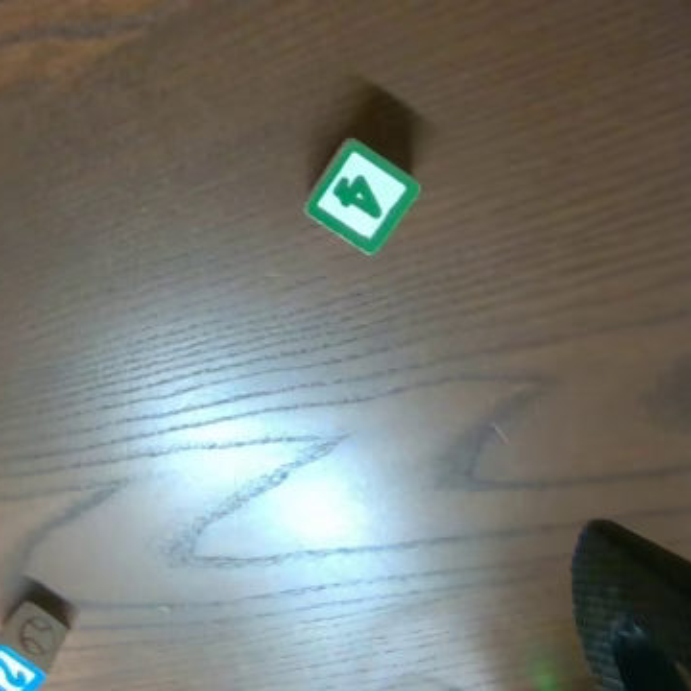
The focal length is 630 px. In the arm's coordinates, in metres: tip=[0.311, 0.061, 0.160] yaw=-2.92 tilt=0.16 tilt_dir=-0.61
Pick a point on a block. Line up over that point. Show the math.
Block: at (365, 192)
Spot straight below the gripper: (305, 299)
Offset right in the image ≈ 0.021 m
Offset up in the image ≈ 0.047 m
Image right, in the arm's axes = (cos(yaw), sin(yaw)) = (cos(-2.92), sin(-2.92)) = (-0.976, -0.220)
Image up, in the arm's axes = (-sin(yaw), cos(yaw)) = (0.220, -0.976)
Move = offset right * image right + offset up * image up = 0.021 * (-0.976, -0.220) + 0.047 * (0.220, -0.976) = (-0.010, -0.050) m
New position = tip + move = (0.311, 0.061) + (-0.010, -0.050) = (0.301, 0.011) m
Distance to move = sqrt((-0.010)^2 + (-0.050)^2) = 0.051 m
Already lined up (within 0.02 m)? 0.051 >= 0.02, so no
